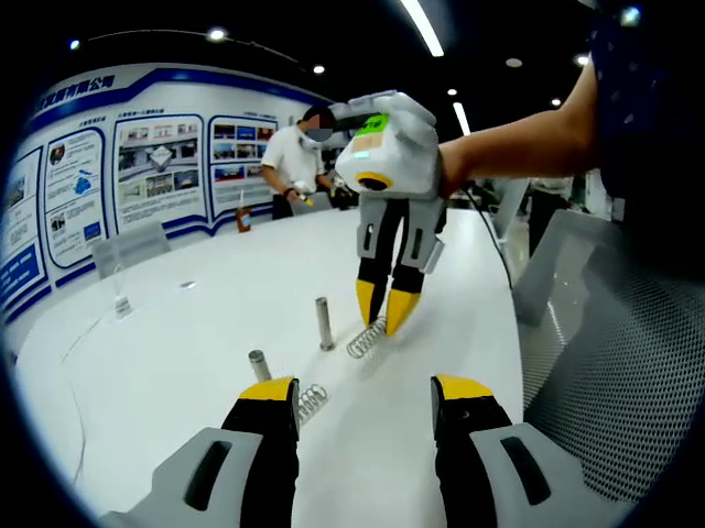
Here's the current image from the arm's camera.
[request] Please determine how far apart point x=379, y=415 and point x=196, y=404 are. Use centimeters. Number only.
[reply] 16.6
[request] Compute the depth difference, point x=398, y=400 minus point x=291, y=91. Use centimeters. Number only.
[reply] -217.2
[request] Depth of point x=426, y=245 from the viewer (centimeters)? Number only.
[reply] 18.6
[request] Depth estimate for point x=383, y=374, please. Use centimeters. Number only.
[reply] 20.0
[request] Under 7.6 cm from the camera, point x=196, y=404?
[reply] no
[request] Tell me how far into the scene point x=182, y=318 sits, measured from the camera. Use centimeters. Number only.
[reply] 28.6
